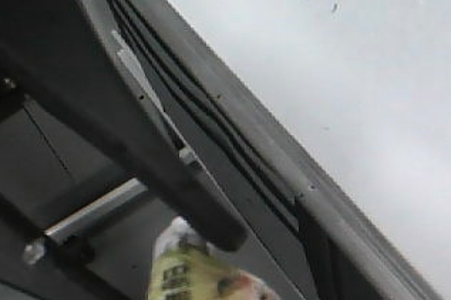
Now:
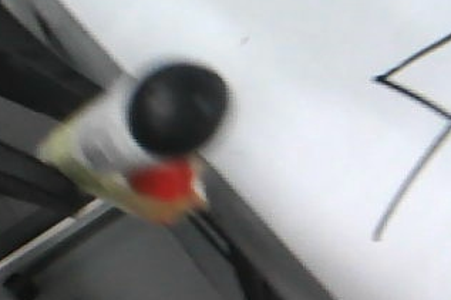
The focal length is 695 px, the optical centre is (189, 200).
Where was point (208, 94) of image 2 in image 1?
moved
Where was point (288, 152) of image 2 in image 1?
[385, 129]
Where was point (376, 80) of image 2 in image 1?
out of view
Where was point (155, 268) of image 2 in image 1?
hidden
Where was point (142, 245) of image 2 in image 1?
hidden
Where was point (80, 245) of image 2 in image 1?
[138, 211]
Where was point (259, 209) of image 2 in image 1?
[349, 188]
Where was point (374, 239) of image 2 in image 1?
out of view
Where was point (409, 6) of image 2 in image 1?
out of view
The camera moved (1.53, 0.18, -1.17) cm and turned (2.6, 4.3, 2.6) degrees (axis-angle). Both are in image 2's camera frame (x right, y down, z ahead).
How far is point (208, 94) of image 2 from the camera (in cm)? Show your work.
Match in image 1: it moved, so can't triangulate
Estimated depth ≈ 14.1 cm
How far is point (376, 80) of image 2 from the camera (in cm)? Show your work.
Match in image 1: out of view, so can't triangulate
Estimated depth ≈ 28.5 cm
